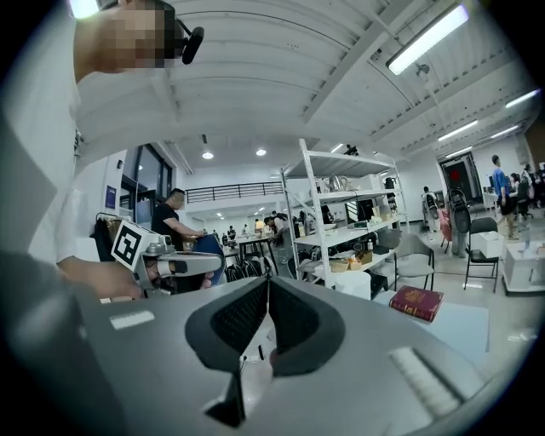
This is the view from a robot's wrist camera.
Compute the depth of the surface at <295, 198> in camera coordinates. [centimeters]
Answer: 140.4 centimeters
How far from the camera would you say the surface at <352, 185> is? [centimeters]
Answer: 125.5 centimeters
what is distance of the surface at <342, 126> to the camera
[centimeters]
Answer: 203.7 centimeters
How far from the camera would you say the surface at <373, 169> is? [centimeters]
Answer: 167.5 centimeters
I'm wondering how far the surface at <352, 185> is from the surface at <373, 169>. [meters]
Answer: 0.951 meters
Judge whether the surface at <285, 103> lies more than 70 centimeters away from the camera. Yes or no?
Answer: yes
